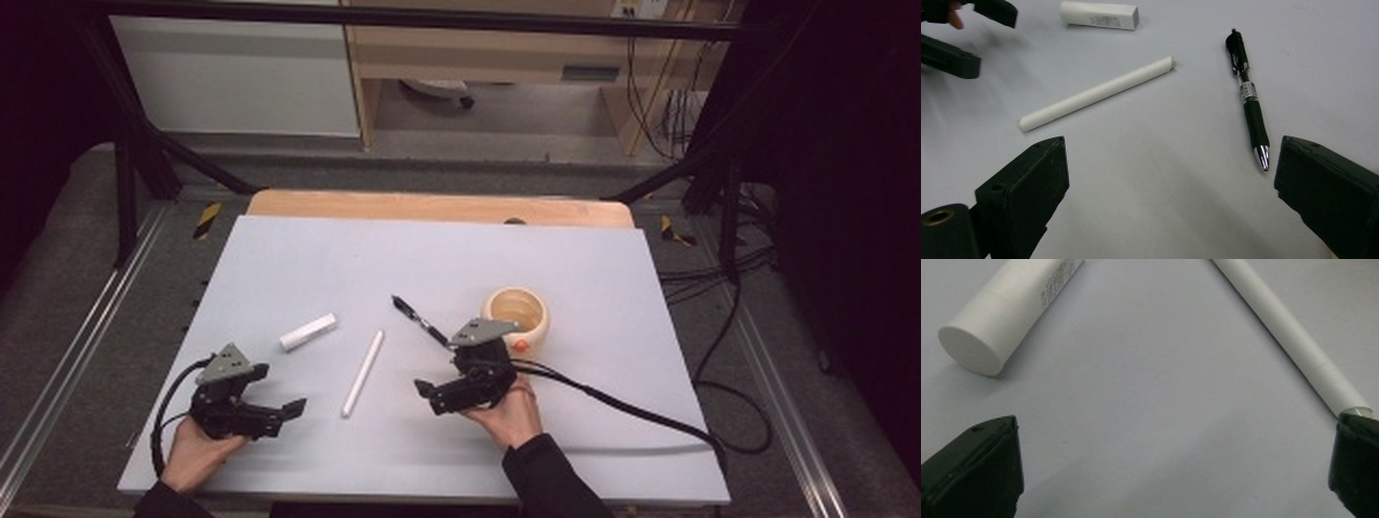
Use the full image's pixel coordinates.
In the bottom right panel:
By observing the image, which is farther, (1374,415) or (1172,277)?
(1172,277)

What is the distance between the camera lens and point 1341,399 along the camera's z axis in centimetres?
14.5

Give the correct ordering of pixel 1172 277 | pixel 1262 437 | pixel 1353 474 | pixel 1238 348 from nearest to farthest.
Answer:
pixel 1353 474 < pixel 1262 437 < pixel 1238 348 < pixel 1172 277

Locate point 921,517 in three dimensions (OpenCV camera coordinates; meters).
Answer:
(-0.037, 0.021, 0.053)

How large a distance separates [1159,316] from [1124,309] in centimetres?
1.8

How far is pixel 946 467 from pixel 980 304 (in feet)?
0.280

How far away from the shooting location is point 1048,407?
0.134 metres

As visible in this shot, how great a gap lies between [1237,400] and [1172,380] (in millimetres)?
29

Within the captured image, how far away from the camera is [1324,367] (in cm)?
15.2

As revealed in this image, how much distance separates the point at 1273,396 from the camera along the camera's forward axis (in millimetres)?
153

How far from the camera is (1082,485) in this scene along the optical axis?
118mm

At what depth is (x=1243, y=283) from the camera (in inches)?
7.17

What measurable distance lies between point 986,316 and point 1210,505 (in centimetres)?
10.6

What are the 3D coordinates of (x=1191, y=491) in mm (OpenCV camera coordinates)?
(15, 37, 123)

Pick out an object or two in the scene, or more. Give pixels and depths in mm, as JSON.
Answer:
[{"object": "stick", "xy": [1281, 321], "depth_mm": 167}, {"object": "tube", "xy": [1015, 299], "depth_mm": 136}]

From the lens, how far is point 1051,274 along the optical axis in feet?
0.504

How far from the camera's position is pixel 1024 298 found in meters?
0.140

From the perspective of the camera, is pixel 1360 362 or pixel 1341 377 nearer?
pixel 1341 377
